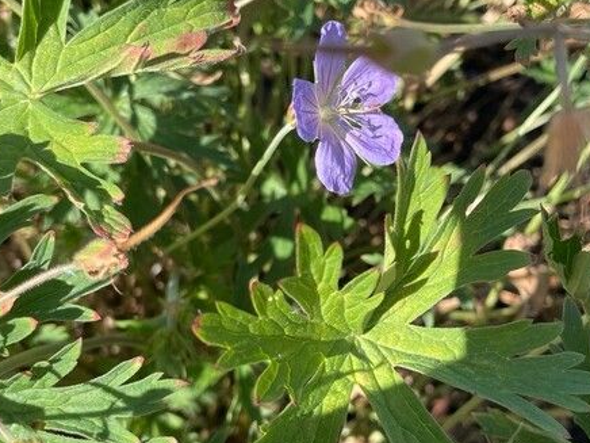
Input: Roughly how long would you say the purple flower at [345, 111] is? Round it.
Output: Roughly 4 centimeters.
Input: How far does the camera sit from the palmate leaf at [370, 356]? Round it.
Output: Roughly 33 centimeters.
